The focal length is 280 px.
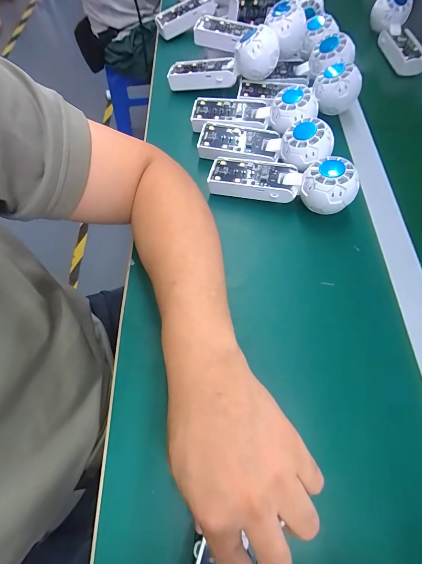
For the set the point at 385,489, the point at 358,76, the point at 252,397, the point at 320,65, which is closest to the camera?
the point at 252,397

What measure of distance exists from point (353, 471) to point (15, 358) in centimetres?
31.6

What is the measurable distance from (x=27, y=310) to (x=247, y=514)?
21.2 centimetres

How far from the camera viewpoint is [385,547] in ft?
0.75

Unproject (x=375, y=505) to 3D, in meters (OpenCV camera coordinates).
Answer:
(0.142, 0.191, 0.249)

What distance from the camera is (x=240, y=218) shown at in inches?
14.28

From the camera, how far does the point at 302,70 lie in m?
0.42

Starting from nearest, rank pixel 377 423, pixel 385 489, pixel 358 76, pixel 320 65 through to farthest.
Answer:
pixel 385 489, pixel 377 423, pixel 358 76, pixel 320 65

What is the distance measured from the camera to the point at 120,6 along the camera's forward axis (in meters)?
0.77

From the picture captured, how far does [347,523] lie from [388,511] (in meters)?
0.04

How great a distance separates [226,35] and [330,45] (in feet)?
0.51

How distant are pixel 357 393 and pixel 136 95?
128.4 cm

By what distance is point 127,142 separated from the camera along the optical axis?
0.26 m

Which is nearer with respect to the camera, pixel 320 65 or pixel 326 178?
pixel 326 178

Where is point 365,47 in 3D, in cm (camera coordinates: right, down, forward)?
(31.2, -47.1, 53.6)

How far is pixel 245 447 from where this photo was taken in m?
0.17

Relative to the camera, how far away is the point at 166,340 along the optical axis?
214 mm

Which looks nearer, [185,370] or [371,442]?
[185,370]

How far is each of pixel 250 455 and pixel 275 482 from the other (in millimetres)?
22

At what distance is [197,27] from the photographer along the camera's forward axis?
0.43 meters

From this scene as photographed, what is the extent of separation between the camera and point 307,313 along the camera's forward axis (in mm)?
339

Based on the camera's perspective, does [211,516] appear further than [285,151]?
No

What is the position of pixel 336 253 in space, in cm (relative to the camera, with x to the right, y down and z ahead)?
(15.3, -3.5, 33.5)
